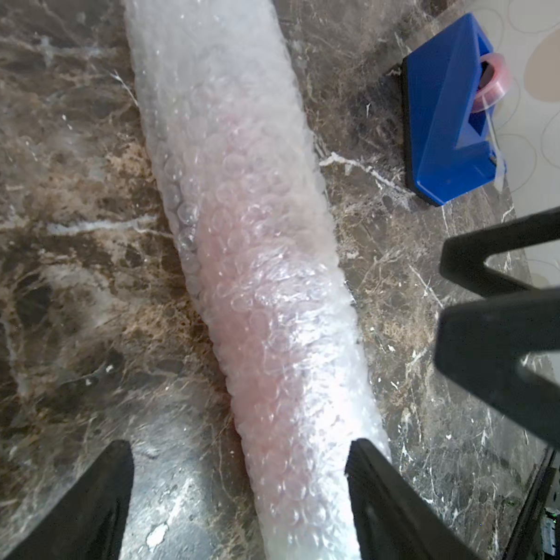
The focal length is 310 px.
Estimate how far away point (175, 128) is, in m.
0.131
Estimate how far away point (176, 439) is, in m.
0.144
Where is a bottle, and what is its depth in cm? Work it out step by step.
Pixel: (244, 271)
Endpoints: (190, 294), (337, 253)
Apparent size = √((337 − 190)² + (294 − 253)²) = 153 px
Real size ≈ 6.7 cm
Depth = focal length × real size / apparent size = 310 × 6.7 / 153 = 13.6 cm
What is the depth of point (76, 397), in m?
0.124
